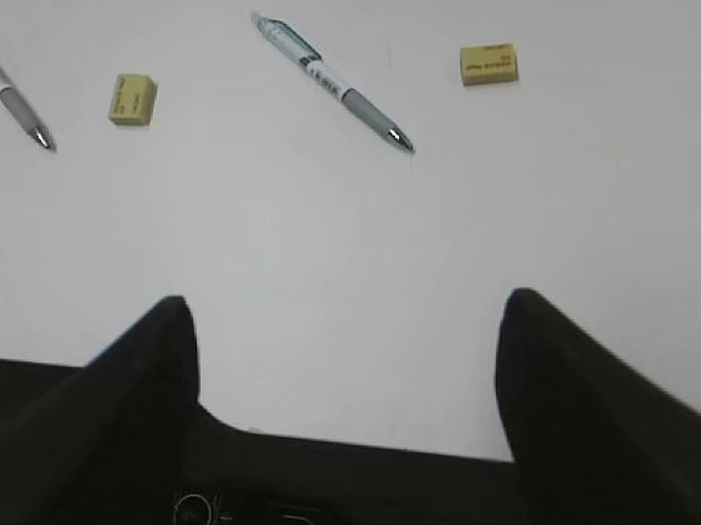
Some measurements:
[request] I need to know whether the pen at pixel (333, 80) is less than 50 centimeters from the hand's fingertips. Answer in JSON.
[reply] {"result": true}
